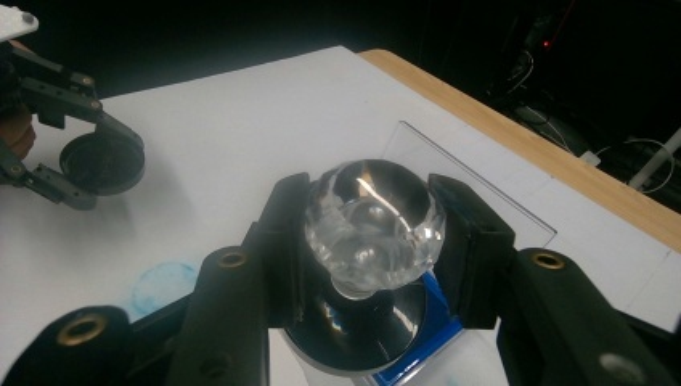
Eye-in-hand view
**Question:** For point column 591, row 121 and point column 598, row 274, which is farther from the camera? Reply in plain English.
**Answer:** I think point column 591, row 121.

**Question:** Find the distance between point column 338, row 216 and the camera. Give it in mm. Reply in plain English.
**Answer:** 85mm or so.

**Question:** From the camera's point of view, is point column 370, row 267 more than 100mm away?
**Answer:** No

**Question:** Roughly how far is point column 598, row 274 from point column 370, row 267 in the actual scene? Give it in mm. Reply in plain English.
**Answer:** My estimate is 312mm.

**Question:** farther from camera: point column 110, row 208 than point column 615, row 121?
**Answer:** No

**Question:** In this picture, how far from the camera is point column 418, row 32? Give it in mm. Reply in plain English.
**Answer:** I'd say 1407mm.

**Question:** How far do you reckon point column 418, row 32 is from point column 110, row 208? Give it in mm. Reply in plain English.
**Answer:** 1383mm or so.

